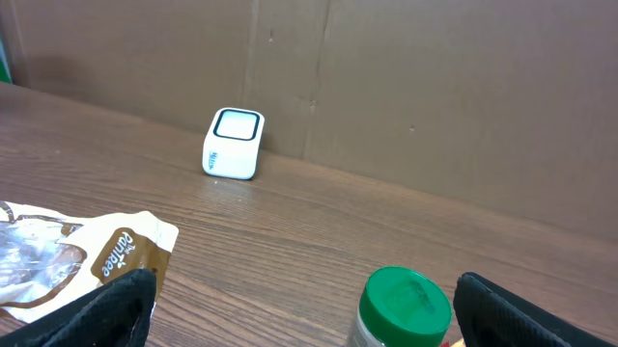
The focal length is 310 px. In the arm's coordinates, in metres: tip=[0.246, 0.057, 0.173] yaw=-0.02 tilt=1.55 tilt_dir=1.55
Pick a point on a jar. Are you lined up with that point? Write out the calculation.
Jar: pixel (404, 314)
Going straight down, the gripper lands: below the image
Error right in the image ≈ 0.084 m
Error up in the image ≈ 0.082 m
Image right, in the arm's axes = (cos(yaw), sin(yaw)) = (cos(-0.02), sin(-0.02)) = (1.000, -0.020)
Image up, in the arm's axes = (-sin(yaw), cos(yaw)) = (0.020, 1.000)
Move = error right * image right + error up * image up = 0.084 * (1.000, -0.020) + 0.082 * (0.020, 1.000) = (0.086, 0.080) m
Goal = tip + move = (0.246, 0.057) + (0.086, 0.080) = (0.332, 0.137) m
Length of the move = sqrt(0.086^2 + 0.080^2) = 0.117 m
Lined up (within 0.02 m)? 0.117 >= 0.02, so no
